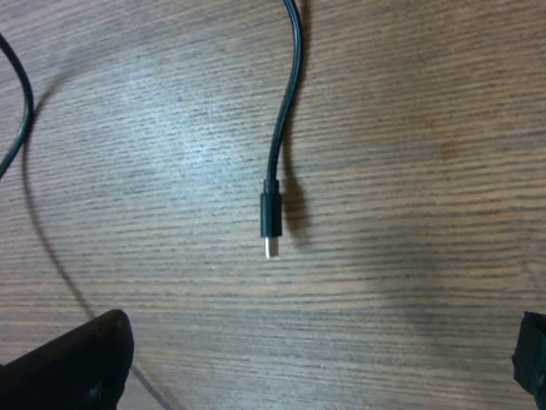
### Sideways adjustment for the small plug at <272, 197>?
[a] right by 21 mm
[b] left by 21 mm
b

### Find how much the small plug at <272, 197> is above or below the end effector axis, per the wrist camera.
Up by 5 mm.

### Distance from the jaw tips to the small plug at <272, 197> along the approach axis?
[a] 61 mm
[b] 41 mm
a

